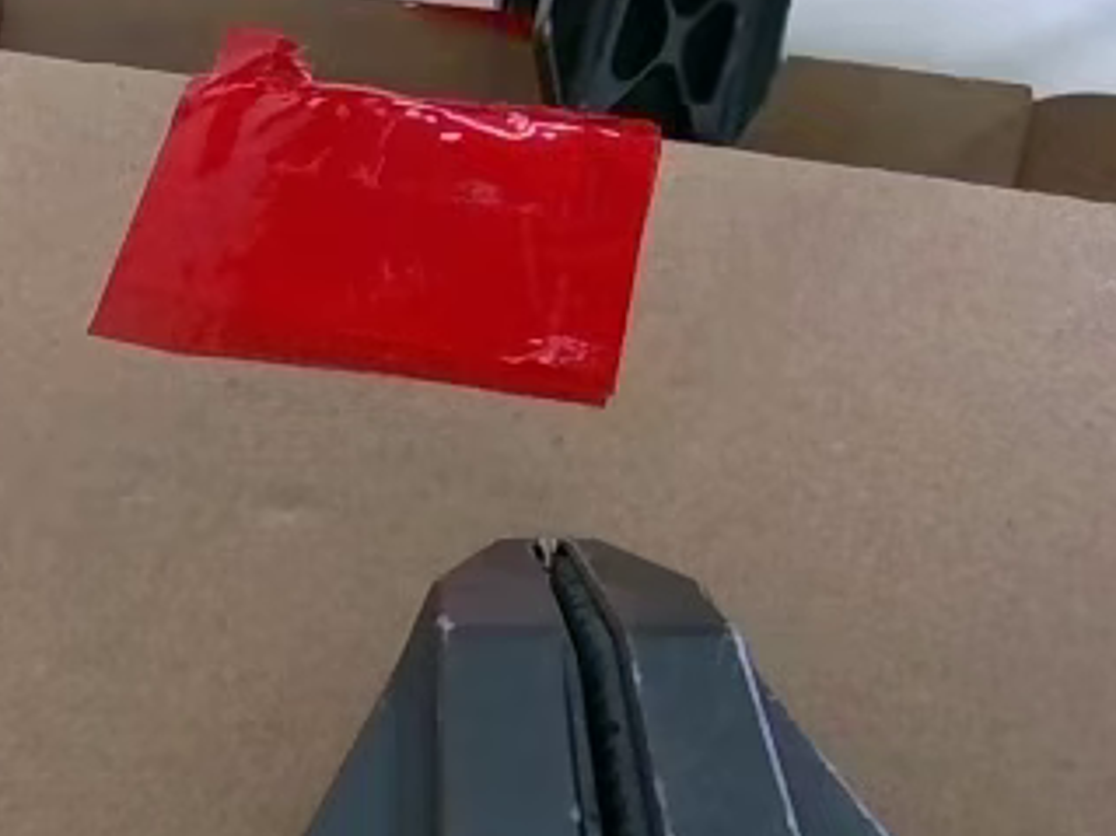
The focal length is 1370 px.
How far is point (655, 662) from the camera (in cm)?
7.3
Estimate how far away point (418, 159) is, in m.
0.125
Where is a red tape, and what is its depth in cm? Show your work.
Position in the image: (323, 225)
Edge pixels: (153, 178), (633, 274)
Size in the image = sqrt((633 - 153)^2 + (274 - 178)^2) = 490 px
Physical size: about 4.5 cm
Depth = focal length * physical size / size in the image = 1370 * 4.5 / 490 = 12.6 cm
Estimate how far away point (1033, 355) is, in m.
0.114
